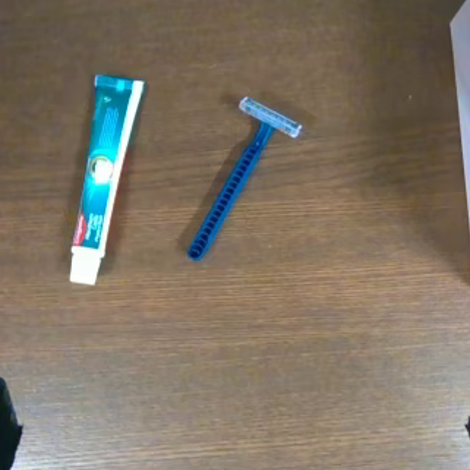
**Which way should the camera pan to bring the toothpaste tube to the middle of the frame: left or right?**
left

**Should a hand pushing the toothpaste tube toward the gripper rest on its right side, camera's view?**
no

